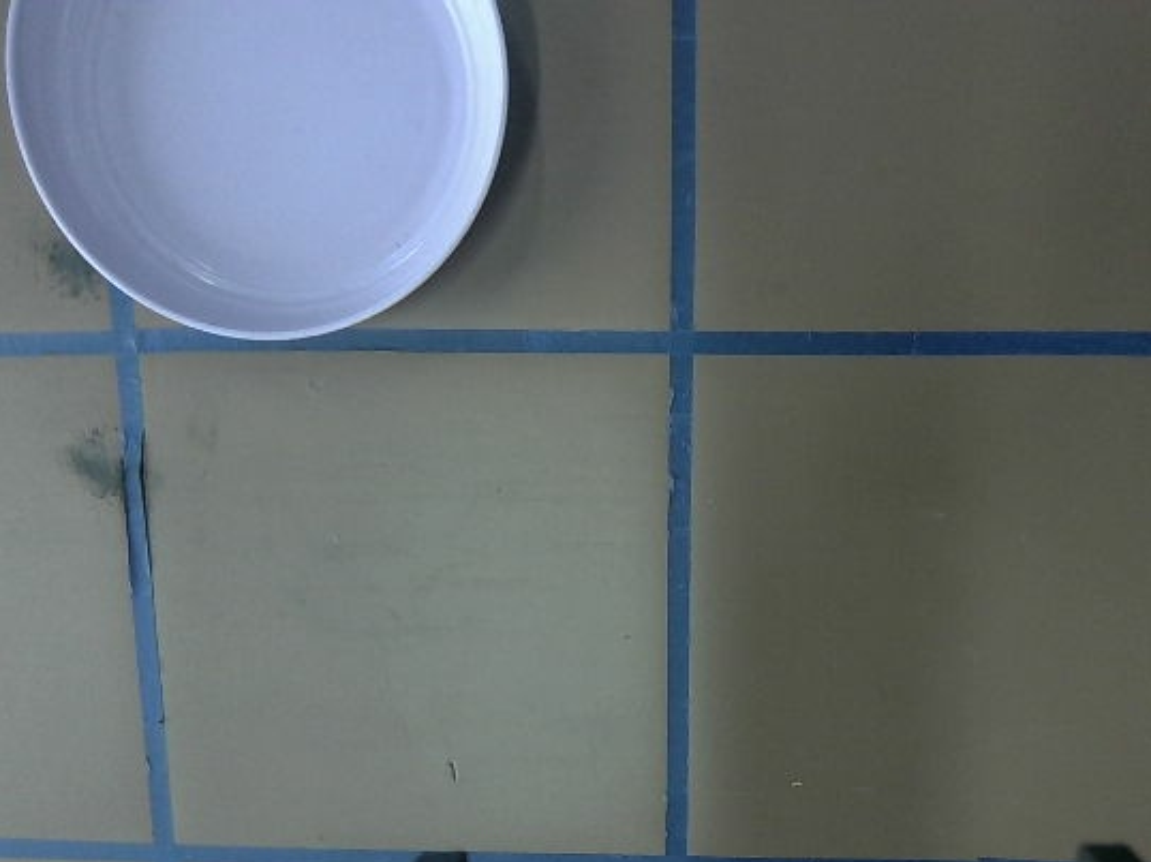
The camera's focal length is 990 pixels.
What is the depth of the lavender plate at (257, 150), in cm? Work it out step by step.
Real size ≈ 18.4 cm
Edge pixels: (28, 170), (495, 170)
Size in the image = 495 − 28 = 467 px
Distance from the camera = focal length × real size / size in the image = 990 × 18.4 / 467 = 39.0 cm
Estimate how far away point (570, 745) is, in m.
0.447
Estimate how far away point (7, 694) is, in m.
0.452
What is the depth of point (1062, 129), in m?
0.399
